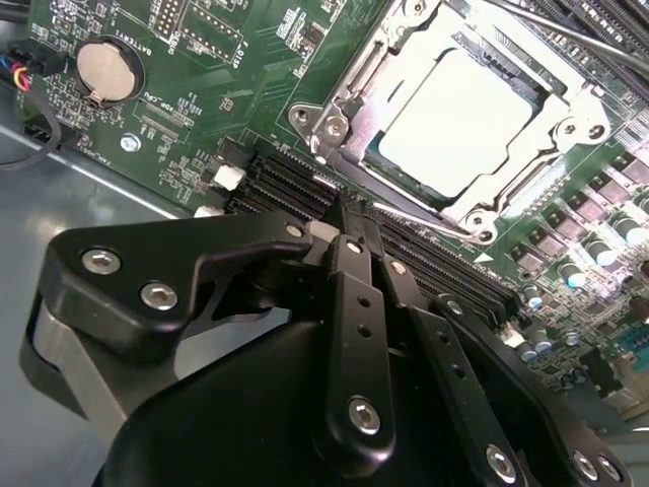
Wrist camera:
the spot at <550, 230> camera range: 17.0 centimeters.
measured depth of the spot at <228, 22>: 13.4 centimeters.
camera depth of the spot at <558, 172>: 15.7 centimeters.
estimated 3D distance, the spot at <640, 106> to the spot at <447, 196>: 7.3 centimeters.
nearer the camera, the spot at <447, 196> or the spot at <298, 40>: The spot at <298, 40>.
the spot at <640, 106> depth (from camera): 14.1 centimeters.
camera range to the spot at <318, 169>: 16.2 centimeters.
